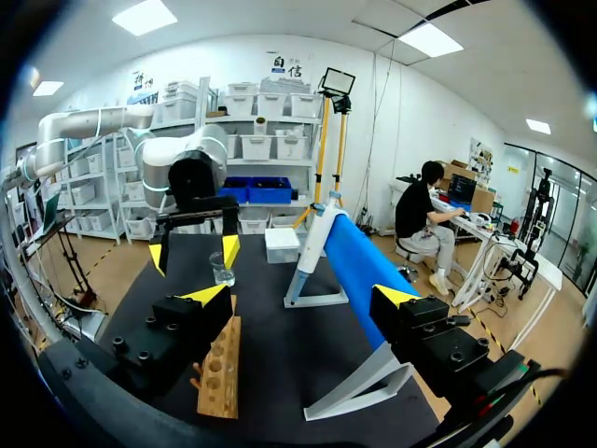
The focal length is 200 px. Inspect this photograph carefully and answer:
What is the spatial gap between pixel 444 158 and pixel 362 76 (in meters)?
1.97

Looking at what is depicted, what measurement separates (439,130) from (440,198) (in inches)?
68.12

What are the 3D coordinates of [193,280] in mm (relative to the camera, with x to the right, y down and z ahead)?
(-319, 182, 494)

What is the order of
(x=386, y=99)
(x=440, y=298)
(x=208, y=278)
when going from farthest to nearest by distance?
1. (x=386, y=99)
2. (x=440, y=298)
3. (x=208, y=278)

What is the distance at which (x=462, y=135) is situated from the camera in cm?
253.2

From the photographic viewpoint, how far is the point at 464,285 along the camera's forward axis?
122.2cm

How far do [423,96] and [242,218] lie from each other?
10.426 feet

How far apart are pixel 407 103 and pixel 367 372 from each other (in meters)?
3.17

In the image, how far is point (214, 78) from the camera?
5.793 ft

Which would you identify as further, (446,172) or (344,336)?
(446,172)

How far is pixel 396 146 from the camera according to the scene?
2.47 meters

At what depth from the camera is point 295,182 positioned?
243.0 cm

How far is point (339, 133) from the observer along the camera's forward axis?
2.25 m

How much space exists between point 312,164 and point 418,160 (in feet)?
6.21

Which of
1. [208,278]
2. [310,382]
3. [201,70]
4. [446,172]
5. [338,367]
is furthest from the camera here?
[446,172]

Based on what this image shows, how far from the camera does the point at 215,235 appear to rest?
0.76m

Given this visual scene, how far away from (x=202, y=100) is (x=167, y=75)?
1.12 meters

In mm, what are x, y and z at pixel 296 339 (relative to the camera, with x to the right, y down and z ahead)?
(-13, 256, 360)

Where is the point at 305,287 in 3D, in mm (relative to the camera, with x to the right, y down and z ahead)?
(8, 191, 524)

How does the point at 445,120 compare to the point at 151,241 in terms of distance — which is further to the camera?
the point at 445,120

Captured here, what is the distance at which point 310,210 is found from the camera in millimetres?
1927

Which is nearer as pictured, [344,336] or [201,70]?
[344,336]

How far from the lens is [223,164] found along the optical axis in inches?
13.85
